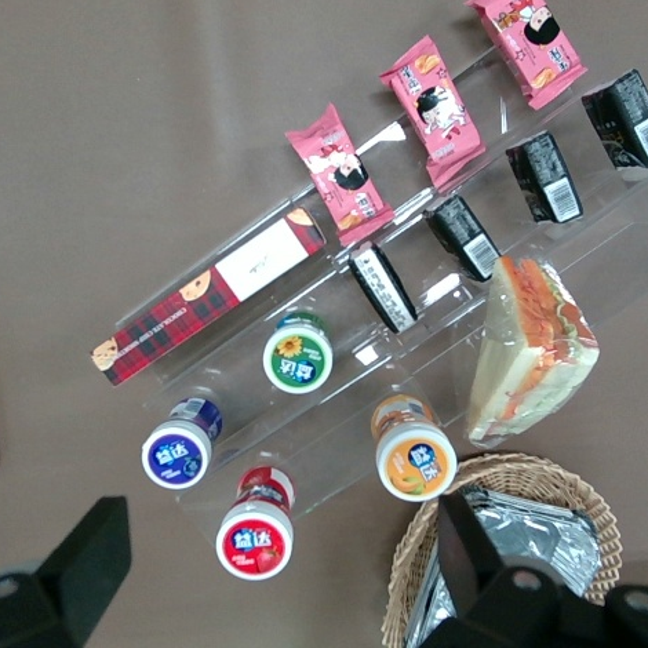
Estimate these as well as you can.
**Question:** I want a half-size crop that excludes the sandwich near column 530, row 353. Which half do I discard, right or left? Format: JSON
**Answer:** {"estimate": "right"}

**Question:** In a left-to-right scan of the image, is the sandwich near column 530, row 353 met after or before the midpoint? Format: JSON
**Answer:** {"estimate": "after"}

